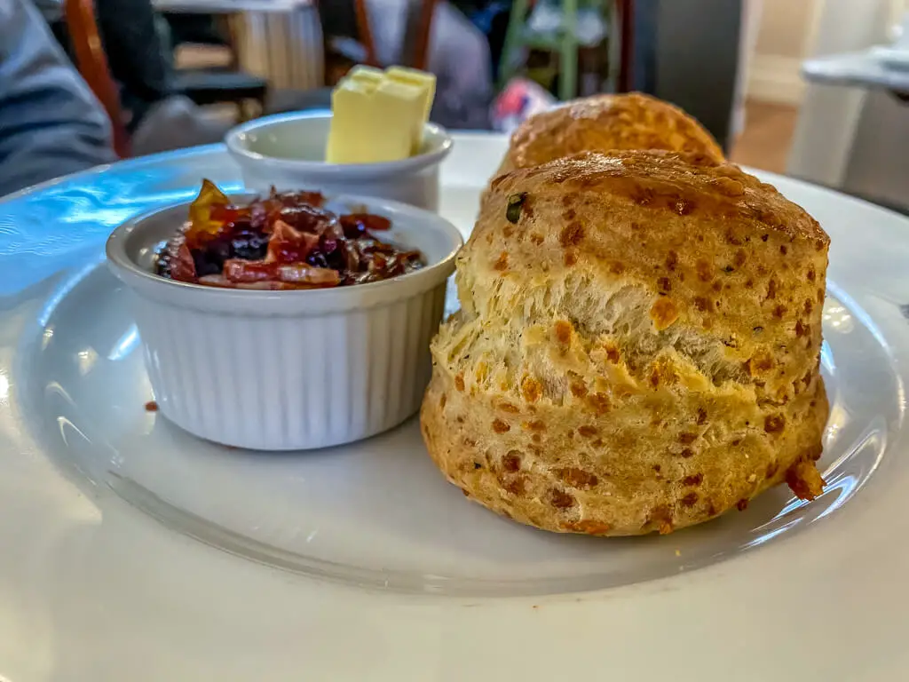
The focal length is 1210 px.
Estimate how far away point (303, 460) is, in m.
0.254
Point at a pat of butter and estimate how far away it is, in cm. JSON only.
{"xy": [374, 121], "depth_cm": 31.9}
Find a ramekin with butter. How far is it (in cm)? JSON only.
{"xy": [352, 141], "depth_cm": 32.1}
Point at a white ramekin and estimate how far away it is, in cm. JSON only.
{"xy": [288, 340], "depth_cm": 25.0}
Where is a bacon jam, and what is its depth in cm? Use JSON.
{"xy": [280, 243], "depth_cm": 25.7}
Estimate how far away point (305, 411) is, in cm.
25.3
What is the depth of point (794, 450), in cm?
22.8
